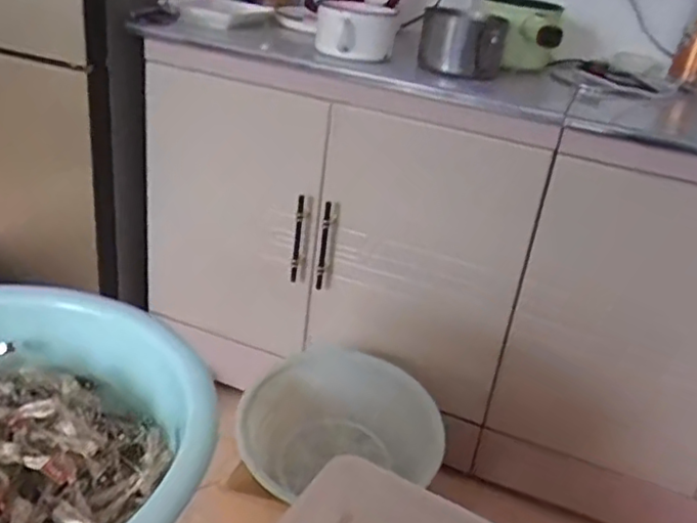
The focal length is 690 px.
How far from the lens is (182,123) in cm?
130.1

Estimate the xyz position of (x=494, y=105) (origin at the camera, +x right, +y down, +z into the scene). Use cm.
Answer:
(21.9, -23.3, 103.0)

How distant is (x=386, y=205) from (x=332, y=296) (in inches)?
8.89

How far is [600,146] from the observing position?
106.8 centimetres

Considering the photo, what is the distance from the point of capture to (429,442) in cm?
119.7

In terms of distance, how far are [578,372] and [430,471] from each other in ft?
1.03

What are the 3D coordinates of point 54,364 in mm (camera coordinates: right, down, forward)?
(-269, 95, 628)

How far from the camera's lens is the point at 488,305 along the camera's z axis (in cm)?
121.7

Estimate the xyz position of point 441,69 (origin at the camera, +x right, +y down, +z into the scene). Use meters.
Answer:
(0.158, -0.326, 1.163)

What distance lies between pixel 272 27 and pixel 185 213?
1.359 feet

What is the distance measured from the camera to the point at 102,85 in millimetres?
1275

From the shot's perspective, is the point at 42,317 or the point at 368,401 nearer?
the point at 42,317

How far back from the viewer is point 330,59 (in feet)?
3.52

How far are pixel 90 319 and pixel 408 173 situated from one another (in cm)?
66.7

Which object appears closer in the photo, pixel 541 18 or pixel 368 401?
pixel 541 18

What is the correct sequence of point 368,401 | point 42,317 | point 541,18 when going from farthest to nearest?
point 368,401
point 541,18
point 42,317

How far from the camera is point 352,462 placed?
0.87 metres

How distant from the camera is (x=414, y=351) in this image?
1314 millimetres

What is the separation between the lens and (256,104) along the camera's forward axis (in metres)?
1.20

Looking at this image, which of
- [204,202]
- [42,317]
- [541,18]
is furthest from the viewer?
[204,202]

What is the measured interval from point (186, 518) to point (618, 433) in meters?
0.79

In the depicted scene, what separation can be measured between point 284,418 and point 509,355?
0.44 meters
